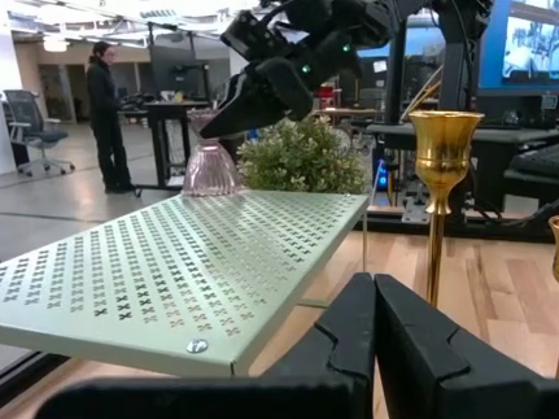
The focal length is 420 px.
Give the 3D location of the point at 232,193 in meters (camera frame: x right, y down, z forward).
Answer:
(-0.053, -0.018, 0.508)

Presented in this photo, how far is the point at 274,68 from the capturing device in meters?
0.41

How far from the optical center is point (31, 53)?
5.01 metres

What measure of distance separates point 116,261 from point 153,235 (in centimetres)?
5.7

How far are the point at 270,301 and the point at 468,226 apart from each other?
1.834 ft

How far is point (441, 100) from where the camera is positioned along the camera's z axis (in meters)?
0.65

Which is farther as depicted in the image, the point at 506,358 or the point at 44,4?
the point at 44,4

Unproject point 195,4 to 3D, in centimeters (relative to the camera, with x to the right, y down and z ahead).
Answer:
(-83.7, -208.1, 443.5)

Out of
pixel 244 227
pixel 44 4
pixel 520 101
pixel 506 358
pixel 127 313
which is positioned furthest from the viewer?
pixel 44 4

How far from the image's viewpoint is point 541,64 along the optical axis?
3.111ft

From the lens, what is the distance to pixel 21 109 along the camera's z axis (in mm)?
4621

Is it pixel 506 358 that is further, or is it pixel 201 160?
pixel 201 160

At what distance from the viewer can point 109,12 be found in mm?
4625

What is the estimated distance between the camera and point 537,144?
891mm

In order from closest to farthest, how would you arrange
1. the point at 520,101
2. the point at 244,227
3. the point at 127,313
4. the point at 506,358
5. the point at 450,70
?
the point at 506,358 → the point at 127,313 → the point at 244,227 → the point at 450,70 → the point at 520,101

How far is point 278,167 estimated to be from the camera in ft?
1.99

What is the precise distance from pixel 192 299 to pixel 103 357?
5.6 cm

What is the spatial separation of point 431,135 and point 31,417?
39.9 centimetres

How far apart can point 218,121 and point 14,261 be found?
0.21 m

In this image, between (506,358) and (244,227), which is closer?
(506,358)

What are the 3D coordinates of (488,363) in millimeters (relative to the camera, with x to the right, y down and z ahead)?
(30, 23, 57)

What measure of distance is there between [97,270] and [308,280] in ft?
0.47

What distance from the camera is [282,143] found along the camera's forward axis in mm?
609
